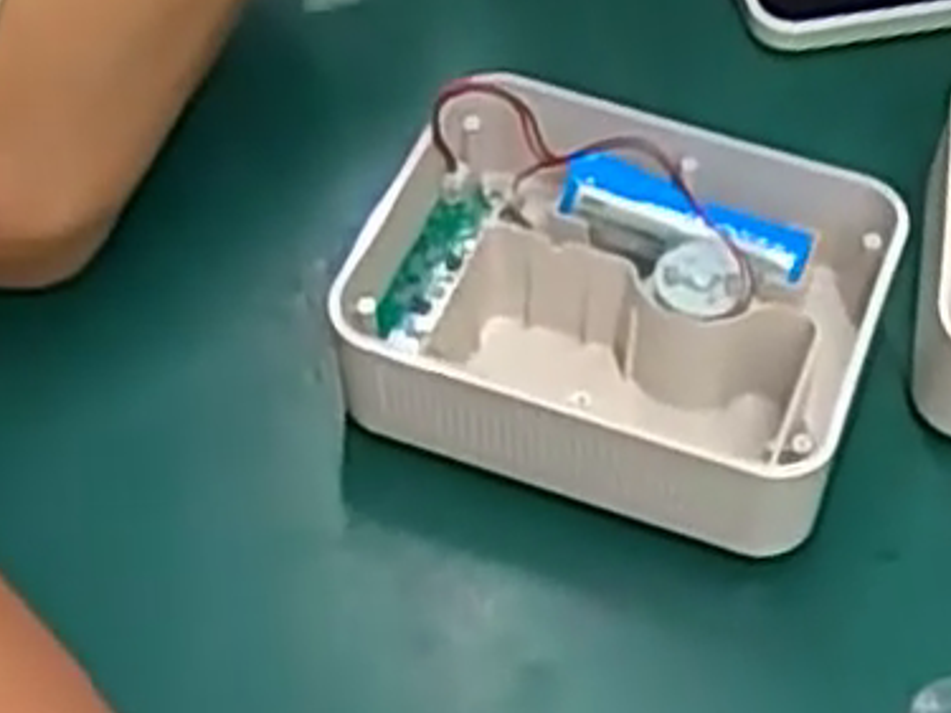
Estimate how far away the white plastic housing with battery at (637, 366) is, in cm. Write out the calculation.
Edge pixels: (360, 229), (859, 391)
Real size ≈ 13.5 cm
Size in pixels = sqrt((859 - 360)^2 + (391 - 229)^2) = 525 px
Focal length ≈ 1740 px
Depth = focal length * real size / size in pixels = 1740 * 13.5 / 525 = 44.7 cm
